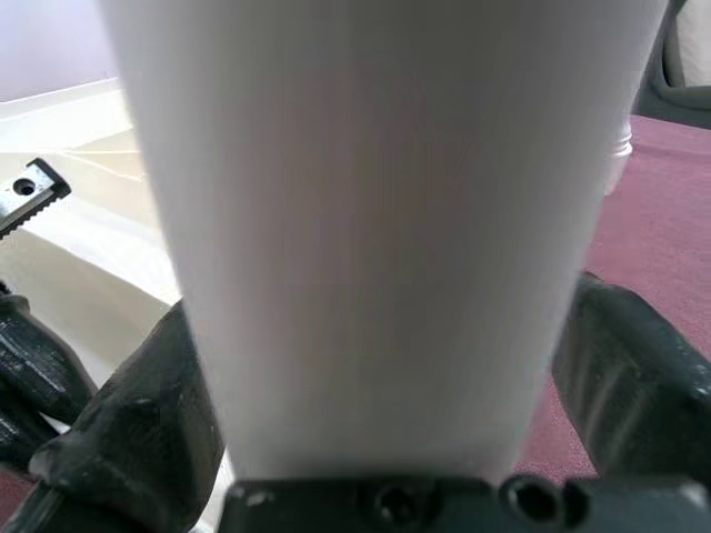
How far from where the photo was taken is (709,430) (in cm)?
5.5

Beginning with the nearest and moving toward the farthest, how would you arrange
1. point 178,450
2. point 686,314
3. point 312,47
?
point 312,47, point 178,450, point 686,314

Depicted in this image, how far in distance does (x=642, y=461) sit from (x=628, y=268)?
240 millimetres

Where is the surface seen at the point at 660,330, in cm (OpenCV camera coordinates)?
(4.5, 1.1, 6.7)

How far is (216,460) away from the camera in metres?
0.07

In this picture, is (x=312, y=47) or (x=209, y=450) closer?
(x=312, y=47)

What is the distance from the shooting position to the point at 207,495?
0.07 metres

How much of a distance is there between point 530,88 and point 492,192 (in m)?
0.01

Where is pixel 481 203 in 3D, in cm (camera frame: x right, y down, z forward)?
(1.4, -0.6, 5.0)

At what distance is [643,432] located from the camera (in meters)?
0.06

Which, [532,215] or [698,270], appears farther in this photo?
[698,270]

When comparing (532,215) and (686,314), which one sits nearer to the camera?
(532,215)

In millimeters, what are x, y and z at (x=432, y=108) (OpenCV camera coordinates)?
(8, -15, 44)

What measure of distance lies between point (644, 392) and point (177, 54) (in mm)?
73

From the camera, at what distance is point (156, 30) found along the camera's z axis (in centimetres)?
5.0

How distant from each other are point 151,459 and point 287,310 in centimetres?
2.8

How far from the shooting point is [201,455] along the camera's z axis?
0.225ft

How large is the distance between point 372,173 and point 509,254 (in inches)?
0.79

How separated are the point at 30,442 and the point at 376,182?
0.14 m

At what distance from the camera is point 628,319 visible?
69 millimetres

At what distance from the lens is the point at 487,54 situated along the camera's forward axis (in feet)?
0.14

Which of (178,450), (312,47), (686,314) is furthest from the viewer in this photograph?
(686,314)

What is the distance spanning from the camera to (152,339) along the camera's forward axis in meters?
0.07
